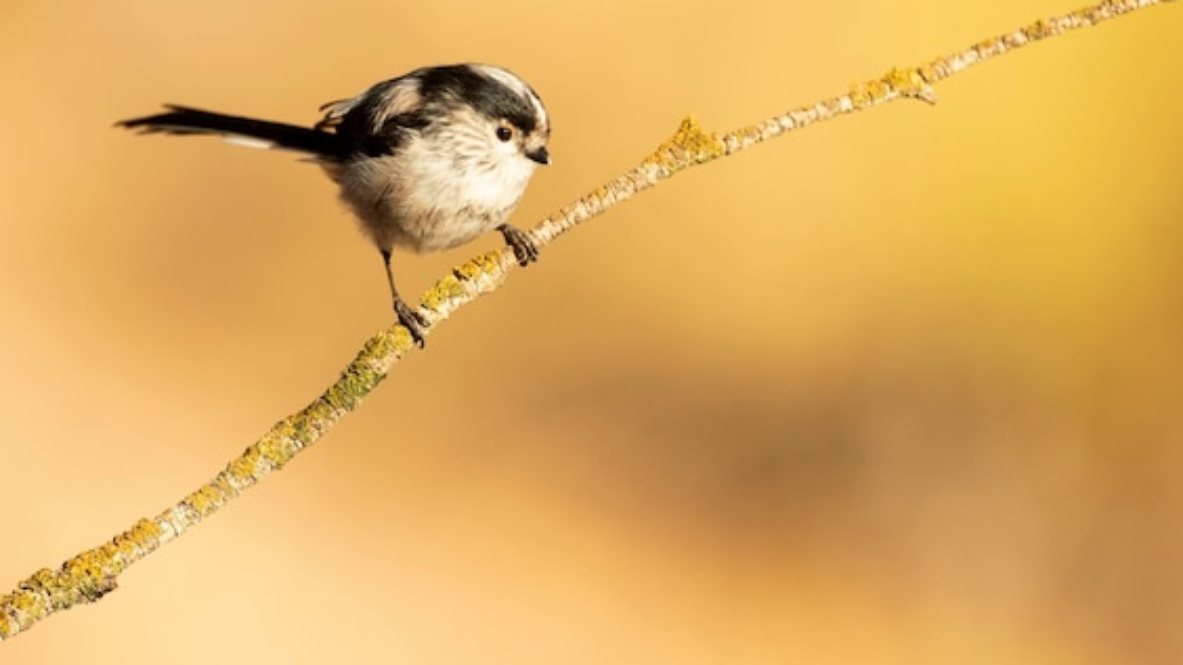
Estimate how far from the lens the long-tailed tit is. Use m. Round it.
about 0.55 m
